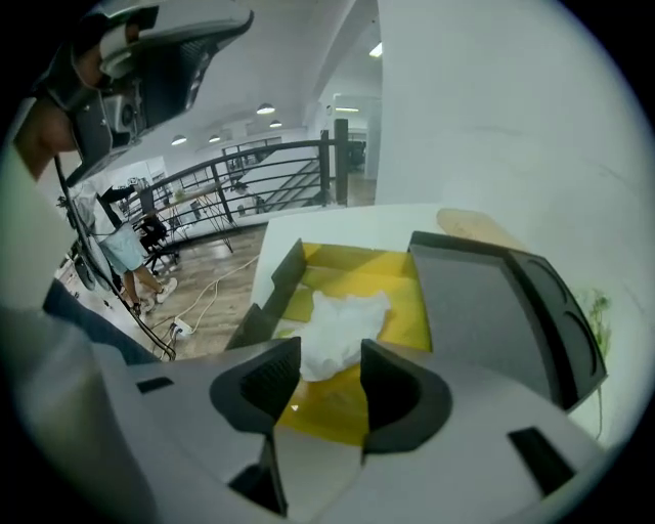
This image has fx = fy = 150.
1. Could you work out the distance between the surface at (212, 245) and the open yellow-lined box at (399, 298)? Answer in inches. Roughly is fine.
It's about 87 inches.
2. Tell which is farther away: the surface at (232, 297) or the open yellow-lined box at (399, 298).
Looks like the surface at (232, 297).
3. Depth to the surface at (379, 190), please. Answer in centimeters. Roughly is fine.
The surface at (379, 190) sits about 93 centimeters away.
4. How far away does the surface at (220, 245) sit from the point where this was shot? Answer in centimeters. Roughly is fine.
Estimated at 168 centimeters.
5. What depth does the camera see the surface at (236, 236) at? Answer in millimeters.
It's roughly 1796 millimeters from the lens.
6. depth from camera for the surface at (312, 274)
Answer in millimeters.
224 millimeters or so.
